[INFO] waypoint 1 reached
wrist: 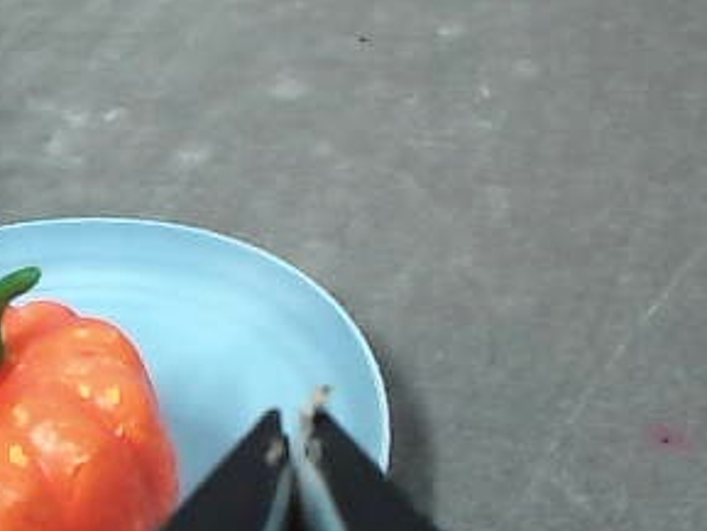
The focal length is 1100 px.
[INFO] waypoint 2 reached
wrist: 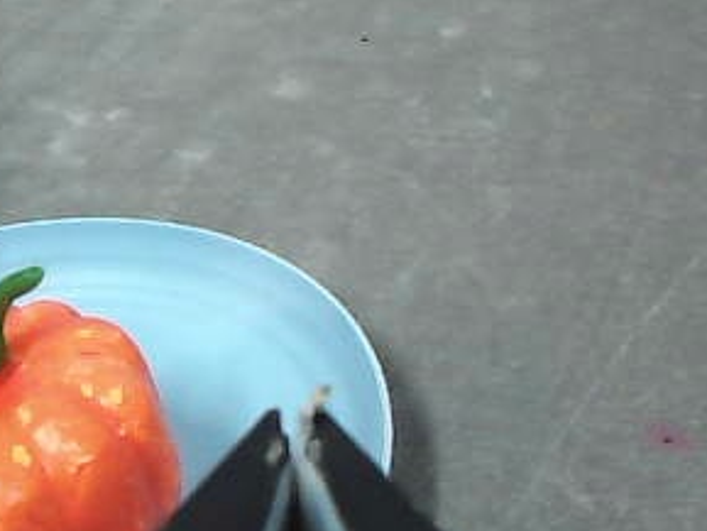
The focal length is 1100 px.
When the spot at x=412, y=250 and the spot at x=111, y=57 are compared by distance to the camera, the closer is the spot at x=412, y=250.
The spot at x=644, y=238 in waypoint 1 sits 36.8 centimeters from the camera.
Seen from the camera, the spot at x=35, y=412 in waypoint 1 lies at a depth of 23.2 centimeters.
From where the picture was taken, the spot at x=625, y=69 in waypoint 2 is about 46.6 centimeters away.
